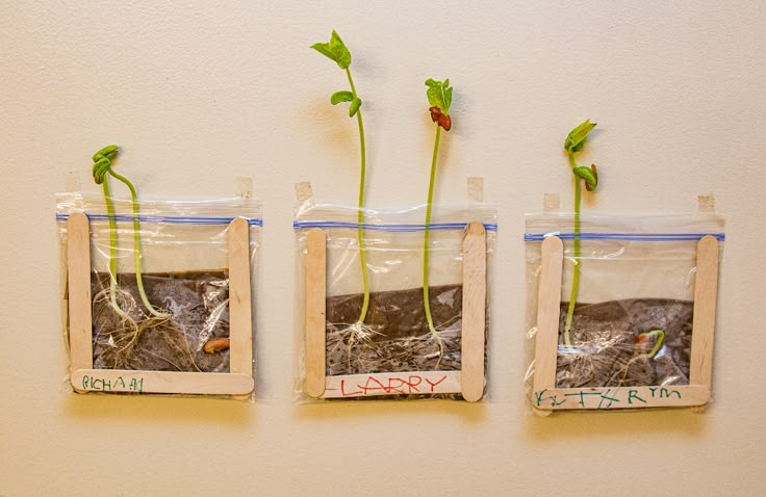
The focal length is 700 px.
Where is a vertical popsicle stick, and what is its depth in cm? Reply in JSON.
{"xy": [547, 315], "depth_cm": 59.7}
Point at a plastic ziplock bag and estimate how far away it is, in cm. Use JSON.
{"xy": [162, 295], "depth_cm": 60.0}
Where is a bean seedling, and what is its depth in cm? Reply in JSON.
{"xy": [355, 107], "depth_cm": 55.8}
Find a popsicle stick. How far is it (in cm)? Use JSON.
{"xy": [161, 382], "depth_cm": 59.0}
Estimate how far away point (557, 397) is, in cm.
59.6
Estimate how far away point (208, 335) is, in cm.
59.8
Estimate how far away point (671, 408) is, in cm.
62.1
